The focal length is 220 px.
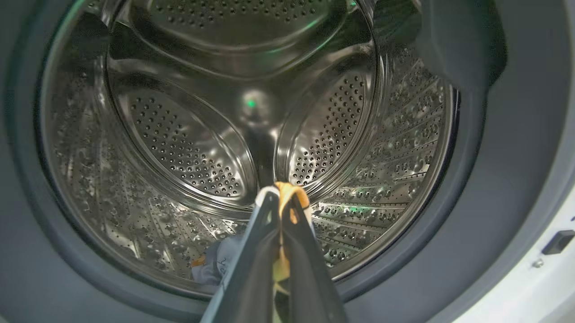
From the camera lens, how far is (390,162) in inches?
15.10

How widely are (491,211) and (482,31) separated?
0.12 meters

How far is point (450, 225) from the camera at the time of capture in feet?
0.60

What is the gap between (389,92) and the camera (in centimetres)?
39.3

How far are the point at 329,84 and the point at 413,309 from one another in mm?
344

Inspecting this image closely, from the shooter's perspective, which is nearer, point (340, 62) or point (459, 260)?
point (459, 260)

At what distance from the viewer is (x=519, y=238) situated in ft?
0.43

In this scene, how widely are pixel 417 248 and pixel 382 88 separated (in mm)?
301

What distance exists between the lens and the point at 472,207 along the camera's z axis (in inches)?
6.53

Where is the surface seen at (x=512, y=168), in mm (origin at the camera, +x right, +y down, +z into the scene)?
(143, 8, 132)

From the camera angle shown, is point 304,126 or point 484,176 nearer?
point 484,176

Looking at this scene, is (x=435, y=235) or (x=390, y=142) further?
(x=390, y=142)

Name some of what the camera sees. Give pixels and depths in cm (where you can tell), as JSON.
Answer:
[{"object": "steel drum", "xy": [179, 148]}, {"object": "grey gasket", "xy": [493, 179], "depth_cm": 14.8}]

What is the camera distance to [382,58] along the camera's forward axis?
381 millimetres

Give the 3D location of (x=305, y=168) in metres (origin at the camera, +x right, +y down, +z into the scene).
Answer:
(0.042, 0.029, 0.479)

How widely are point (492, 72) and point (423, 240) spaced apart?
6.05 inches

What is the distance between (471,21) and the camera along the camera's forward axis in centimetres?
10.9

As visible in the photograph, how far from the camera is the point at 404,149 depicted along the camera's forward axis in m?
0.35
